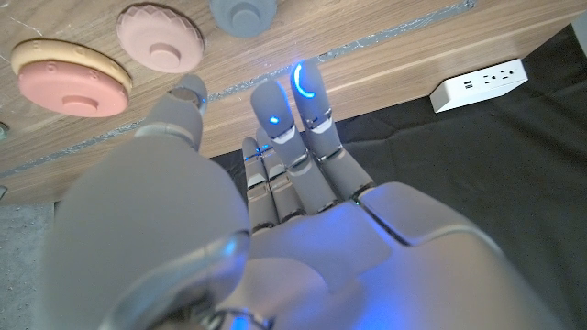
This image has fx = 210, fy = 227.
Query: Planning a pinch grasp on the white power strip at (481, 85): how wide is it?
Result: roughly 6.5 cm
